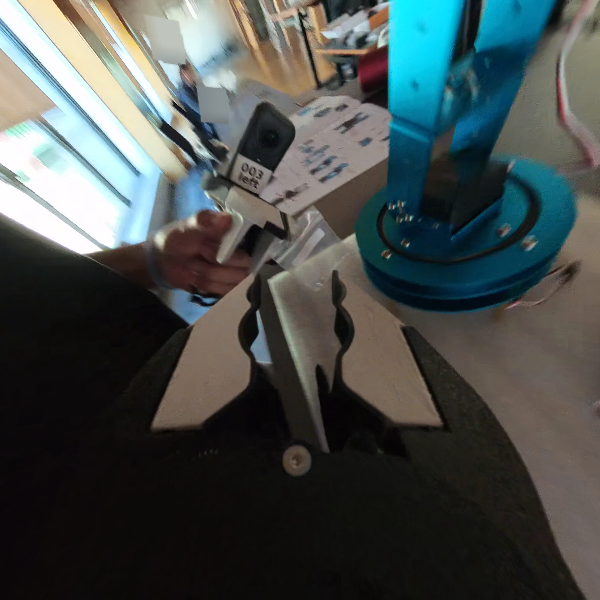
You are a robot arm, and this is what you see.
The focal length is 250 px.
Input: whats closer to the camera the printed sheet located at [341, 156] or the bag located at [307, 232]
Use a full sentence.
Output: When the printed sheet located at [341, 156] and the bag located at [307, 232] are compared by distance to the camera, the closer is the bag.
Input: How much depth separates the point at [334, 337] from the point at [157, 87]? Use a full sentence.
Output: The extra depth of the point at [157, 87] over the point at [334, 337] is 14.9 ft.
Input: Estimate how far from the lens the point at [138, 354] is. Use a full sentence.
Output: The distance from the camera to the point at [138, 354] comes out to 0.7 ft.
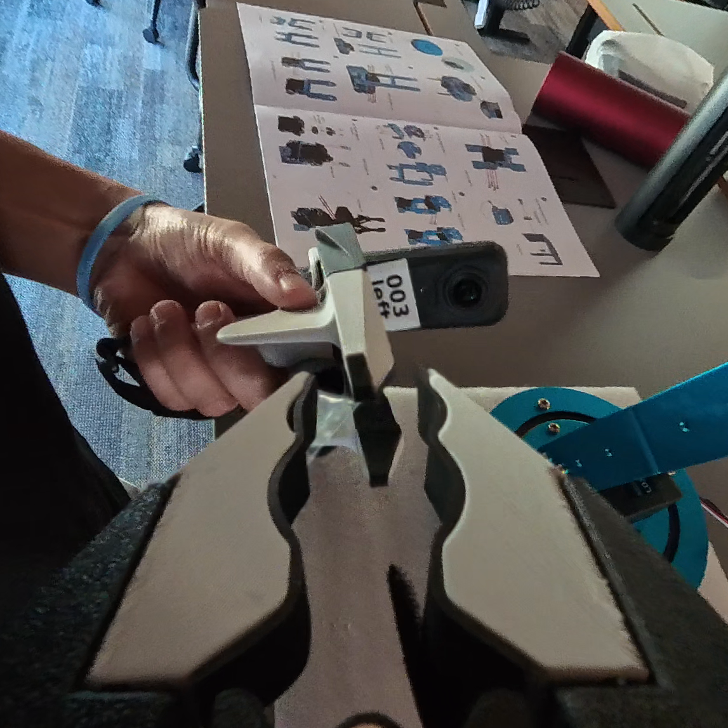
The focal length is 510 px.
Input: whats closer to the camera the open booklet located at [391, 136] or the desk located at [622, 320]
Use a full sentence.
Output: When the open booklet located at [391, 136] and the desk located at [622, 320] are compared by distance to the camera, the closer is the desk.
Input: How much depth separates the point at [32, 434] from the point at [491, 18]? Use a full sentence.
Output: The extra depth of the point at [491, 18] over the point at [32, 434] is 10.6 ft.
Input: Estimate how far from the lens the point at [647, 65] is. Use a full sentence.
Output: The distance from the camera to the point at [647, 65] comes out to 2.1 ft.
